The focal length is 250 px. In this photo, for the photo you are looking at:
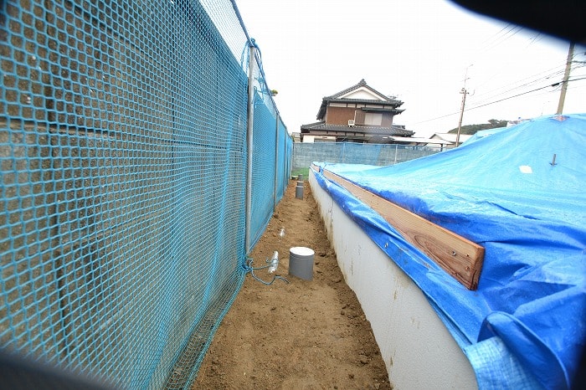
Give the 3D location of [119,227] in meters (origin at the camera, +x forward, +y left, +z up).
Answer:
(1.09, 0.75, -0.14)

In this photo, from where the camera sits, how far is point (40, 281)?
29.9 inches

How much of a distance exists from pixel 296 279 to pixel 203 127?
2.23 m

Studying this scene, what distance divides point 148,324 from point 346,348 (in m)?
1.59

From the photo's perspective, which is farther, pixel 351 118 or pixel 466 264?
pixel 351 118

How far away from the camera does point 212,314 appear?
233 cm

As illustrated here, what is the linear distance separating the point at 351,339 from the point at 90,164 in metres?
2.30

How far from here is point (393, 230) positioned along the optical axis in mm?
1884

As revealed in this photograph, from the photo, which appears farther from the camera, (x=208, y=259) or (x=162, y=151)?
(x=208, y=259)

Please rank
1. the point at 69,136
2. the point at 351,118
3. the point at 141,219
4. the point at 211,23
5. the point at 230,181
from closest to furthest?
1. the point at 69,136
2. the point at 141,219
3. the point at 211,23
4. the point at 230,181
5. the point at 351,118

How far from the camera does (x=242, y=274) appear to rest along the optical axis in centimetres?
323

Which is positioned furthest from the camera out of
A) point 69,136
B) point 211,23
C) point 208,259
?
point 208,259

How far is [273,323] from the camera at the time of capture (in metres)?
2.42

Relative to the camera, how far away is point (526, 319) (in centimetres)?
70

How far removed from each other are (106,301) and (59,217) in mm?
418

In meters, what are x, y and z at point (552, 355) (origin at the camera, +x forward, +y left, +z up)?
(0.62, -0.64, -0.40)

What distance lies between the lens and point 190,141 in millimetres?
1689

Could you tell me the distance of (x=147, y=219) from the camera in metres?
1.29

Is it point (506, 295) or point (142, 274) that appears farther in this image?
point (142, 274)

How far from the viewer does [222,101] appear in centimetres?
221

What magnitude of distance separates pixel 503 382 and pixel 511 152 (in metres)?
3.07

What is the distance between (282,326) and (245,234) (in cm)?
135

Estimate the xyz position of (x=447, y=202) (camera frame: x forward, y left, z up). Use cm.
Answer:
(150, -92, -4)
